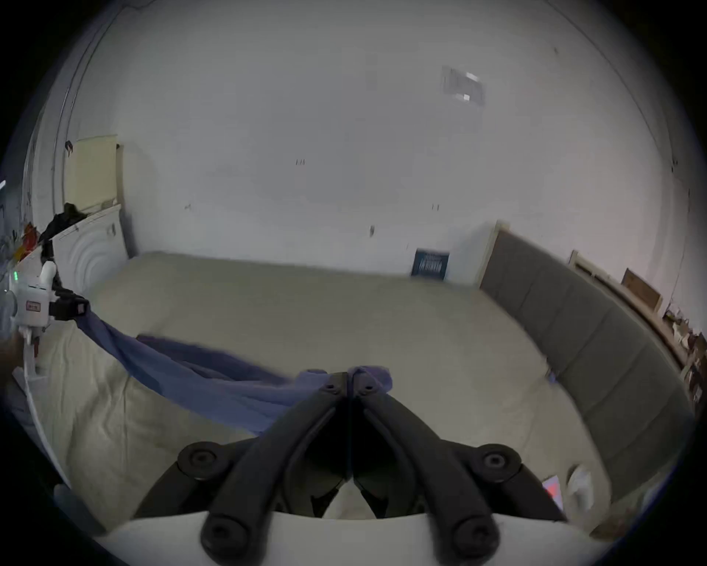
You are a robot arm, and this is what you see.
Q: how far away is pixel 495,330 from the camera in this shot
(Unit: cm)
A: The camera is 57.6 cm from pixel 495,330.
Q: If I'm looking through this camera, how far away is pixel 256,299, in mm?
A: Its depth is about 649 mm.
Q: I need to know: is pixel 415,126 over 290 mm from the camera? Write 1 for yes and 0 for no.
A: 1
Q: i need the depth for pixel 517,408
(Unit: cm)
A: The depth is 32.4 cm.
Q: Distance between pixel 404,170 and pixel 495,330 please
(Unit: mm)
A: Around 705 mm.
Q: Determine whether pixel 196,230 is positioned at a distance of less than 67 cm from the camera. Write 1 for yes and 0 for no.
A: 0
